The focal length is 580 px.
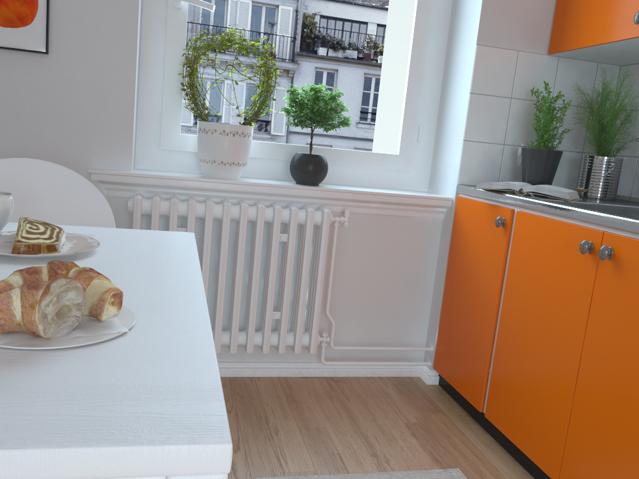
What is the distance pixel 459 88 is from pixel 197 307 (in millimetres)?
1973

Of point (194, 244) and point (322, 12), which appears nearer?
point (194, 244)

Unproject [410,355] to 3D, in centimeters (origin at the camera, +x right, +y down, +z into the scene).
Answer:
(40, 51, 256)

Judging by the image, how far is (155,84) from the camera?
2.27 m

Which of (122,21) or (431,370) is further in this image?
(431,370)

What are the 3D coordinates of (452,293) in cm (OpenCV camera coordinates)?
(54, 22, 235)

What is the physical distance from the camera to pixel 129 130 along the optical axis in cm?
210

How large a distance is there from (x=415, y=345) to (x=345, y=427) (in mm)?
648

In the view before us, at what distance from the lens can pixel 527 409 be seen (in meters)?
1.84

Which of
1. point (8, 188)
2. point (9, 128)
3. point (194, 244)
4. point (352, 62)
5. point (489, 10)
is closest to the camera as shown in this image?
point (194, 244)

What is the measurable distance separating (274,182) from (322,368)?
814mm

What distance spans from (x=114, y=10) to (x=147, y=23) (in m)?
0.21

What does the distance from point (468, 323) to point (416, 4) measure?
135 centimetres

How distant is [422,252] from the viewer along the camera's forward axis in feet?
8.13

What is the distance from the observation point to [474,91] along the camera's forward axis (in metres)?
2.31

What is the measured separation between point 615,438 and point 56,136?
1.99 meters

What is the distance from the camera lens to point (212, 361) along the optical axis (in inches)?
21.0

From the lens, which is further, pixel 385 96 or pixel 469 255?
pixel 385 96

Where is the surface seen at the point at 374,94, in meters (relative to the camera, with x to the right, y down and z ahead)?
(0.24, -0.62, 2.47)

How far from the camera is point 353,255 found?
2.41 meters

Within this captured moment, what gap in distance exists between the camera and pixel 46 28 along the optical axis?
196cm

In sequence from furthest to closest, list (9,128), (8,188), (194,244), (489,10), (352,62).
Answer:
(352,62) > (489,10) > (9,128) > (8,188) > (194,244)

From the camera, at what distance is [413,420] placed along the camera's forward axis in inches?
84.3
